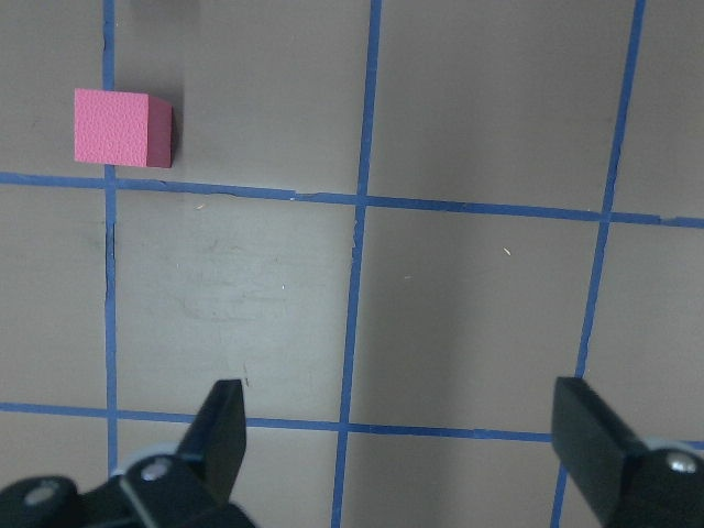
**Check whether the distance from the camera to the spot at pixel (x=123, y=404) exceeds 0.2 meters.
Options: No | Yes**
Yes

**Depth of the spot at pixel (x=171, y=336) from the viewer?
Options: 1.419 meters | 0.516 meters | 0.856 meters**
0.516 meters

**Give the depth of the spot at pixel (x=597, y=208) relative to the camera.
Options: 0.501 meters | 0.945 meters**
0.501 meters

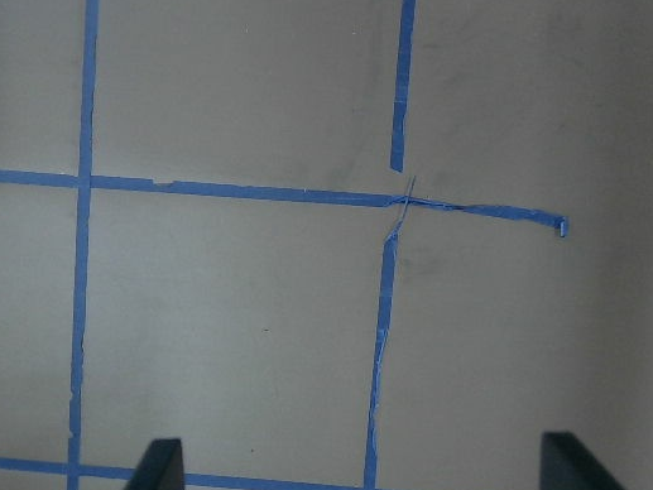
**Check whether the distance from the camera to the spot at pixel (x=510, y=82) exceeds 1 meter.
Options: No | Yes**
No

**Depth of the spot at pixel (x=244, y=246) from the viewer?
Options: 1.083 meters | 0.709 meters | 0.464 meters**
0.464 meters

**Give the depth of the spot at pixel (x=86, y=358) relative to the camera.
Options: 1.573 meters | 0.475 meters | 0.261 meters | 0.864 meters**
0.475 meters

